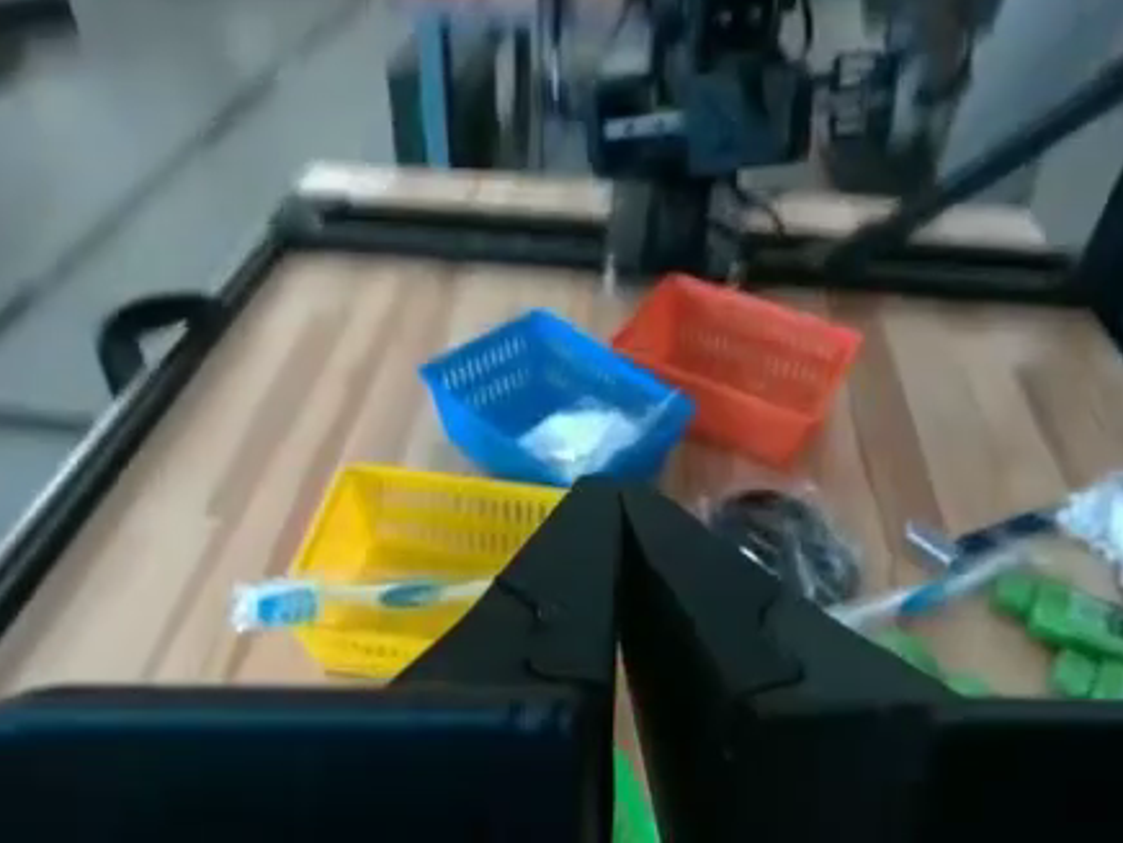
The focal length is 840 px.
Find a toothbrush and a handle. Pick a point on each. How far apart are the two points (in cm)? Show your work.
Toothbrush: at (282, 601), depth: about 39.5 cm
Handle: at (184, 310), depth: about 67.1 cm
Gap in the image plane: about 23.1 cm
Depth gap = 67.1 - 39.5 = 27.6 cm
Straight-line distance = sqrt(gap in the image plane^2 + depth gap^2) = sqrt(23.1^2 + 27.6^2) = 36.0 cm
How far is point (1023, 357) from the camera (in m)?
0.677
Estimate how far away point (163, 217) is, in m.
2.813
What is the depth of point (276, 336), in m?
0.698
